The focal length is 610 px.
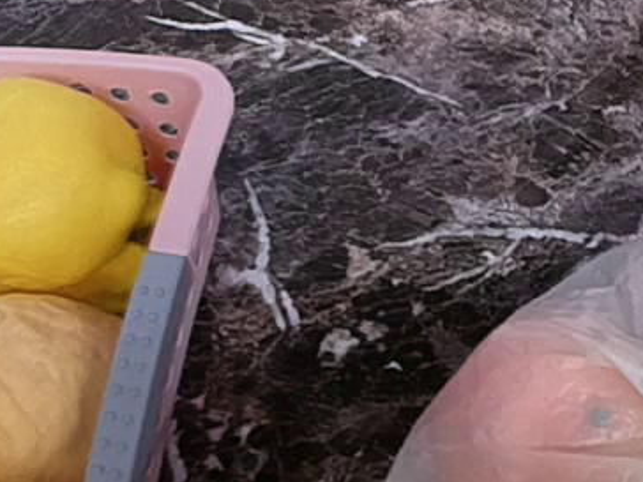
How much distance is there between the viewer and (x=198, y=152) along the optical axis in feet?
0.538

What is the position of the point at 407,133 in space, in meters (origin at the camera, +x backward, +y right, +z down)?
(-0.272, 0.038, -0.049)

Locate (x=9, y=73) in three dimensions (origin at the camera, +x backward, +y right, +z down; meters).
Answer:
(-0.188, -0.109, -0.060)

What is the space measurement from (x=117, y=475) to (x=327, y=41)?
237mm

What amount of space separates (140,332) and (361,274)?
0.116m

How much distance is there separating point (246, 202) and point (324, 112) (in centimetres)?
5.8

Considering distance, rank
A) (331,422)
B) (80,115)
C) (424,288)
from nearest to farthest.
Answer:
(80,115), (331,422), (424,288)

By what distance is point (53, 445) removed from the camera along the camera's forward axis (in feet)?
0.465

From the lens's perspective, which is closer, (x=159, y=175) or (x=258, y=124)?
(x=159, y=175)

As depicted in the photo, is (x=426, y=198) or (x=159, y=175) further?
(x=426, y=198)

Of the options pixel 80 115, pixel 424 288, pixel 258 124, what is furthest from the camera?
pixel 258 124

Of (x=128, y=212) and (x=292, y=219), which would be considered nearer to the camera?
(x=128, y=212)

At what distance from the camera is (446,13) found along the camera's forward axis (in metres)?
0.312

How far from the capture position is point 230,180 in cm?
25.9

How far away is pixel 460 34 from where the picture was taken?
0.305m

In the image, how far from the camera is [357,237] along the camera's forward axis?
0.810 ft

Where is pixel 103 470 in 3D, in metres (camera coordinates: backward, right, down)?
(-0.124, -0.050, 0.050)

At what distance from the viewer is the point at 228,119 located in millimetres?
169

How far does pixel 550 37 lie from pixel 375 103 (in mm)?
115

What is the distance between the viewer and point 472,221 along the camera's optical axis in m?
0.251

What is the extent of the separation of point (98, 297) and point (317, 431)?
90 mm

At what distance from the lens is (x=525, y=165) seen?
266 mm

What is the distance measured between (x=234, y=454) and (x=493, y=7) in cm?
26.8
